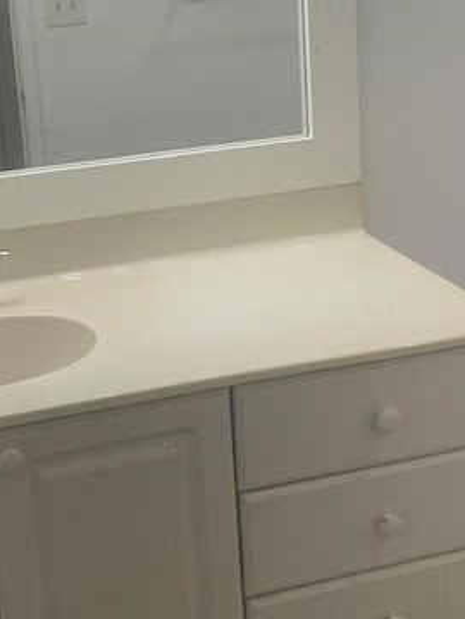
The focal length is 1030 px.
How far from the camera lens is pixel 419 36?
1847 mm

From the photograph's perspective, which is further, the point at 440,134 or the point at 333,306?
the point at 440,134

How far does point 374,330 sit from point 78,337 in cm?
44

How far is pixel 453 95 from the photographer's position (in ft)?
6.26

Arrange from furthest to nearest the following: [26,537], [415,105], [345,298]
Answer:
1. [415,105]
2. [345,298]
3. [26,537]

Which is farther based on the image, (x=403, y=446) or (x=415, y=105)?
(x=415, y=105)

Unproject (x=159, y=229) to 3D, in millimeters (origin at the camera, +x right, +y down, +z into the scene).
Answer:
(-127, -140, 1781)

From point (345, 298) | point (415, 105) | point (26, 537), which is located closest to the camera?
point (26, 537)

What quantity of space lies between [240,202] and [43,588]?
0.75 metres

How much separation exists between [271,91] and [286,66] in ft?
0.18

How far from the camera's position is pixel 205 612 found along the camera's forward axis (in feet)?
4.82

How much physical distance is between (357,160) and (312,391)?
603 millimetres

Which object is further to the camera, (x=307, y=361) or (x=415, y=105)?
(x=415, y=105)

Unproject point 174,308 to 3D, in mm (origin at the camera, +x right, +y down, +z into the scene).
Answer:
(-89, -3, 1579)

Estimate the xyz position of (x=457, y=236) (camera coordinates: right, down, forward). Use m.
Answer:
(0.43, -0.14, 2.01)

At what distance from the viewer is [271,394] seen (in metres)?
1.39

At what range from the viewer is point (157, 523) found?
1402 mm

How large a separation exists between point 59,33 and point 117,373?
2.15 ft

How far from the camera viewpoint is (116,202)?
5.72 ft

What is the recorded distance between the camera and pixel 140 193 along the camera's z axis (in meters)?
1.75

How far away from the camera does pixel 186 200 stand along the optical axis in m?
1.78

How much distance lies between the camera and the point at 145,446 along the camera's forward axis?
1364 millimetres

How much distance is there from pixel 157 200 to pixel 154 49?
0.88ft
